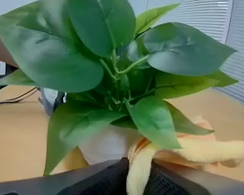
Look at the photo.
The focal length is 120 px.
is point <184, 100> nearer to camera compared to point <223, 134>

No.

Is the separation between point <231, 129> and the camera under 5 inches?

No.

Next: point <211, 0> or point <236, 39>, which is closer to the camera?

Point <236, 39>.

